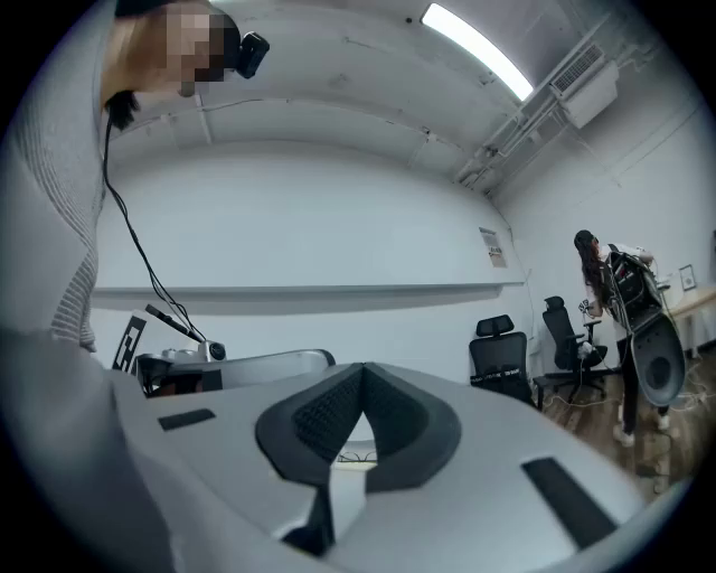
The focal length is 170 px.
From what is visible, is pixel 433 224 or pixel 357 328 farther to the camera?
pixel 433 224

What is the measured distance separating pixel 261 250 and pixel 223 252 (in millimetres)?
256

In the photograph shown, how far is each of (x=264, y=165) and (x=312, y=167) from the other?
0.434 m

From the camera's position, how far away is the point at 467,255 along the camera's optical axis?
1579 mm

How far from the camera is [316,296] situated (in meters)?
1.148

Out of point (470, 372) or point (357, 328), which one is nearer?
point (357, 328)

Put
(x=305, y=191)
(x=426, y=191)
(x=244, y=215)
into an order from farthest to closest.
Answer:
(x=426, y=191), (x=305, y=191), (x=244, y=215)

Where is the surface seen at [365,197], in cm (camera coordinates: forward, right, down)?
(138.1, 2.9, -74.8)

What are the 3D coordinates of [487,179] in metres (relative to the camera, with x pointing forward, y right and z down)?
(1.999, 1.933, -1.595)

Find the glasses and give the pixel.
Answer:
(355,458)

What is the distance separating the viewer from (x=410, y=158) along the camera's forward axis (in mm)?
1760

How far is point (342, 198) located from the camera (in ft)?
4.269

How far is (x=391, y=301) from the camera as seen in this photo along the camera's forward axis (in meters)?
1.312

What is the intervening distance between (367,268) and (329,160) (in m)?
1.170

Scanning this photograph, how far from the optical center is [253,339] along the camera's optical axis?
0.938 m

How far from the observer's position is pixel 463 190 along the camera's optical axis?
2059mm

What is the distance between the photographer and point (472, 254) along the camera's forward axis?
1617mm

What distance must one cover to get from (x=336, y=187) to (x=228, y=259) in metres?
1.005
